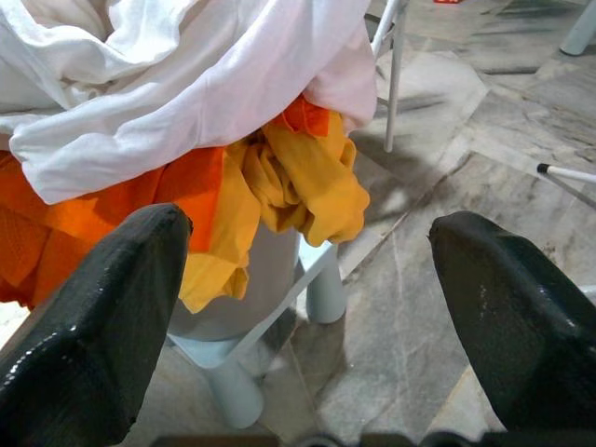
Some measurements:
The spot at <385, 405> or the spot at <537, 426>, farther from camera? spot at <385, 405>
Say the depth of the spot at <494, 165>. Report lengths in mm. 1110
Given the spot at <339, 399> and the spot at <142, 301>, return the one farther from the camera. spot at <339, 399>
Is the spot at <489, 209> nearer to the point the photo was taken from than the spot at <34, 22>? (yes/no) no
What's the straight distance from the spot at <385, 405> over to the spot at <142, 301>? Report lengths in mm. 757
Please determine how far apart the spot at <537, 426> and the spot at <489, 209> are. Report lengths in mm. 1064
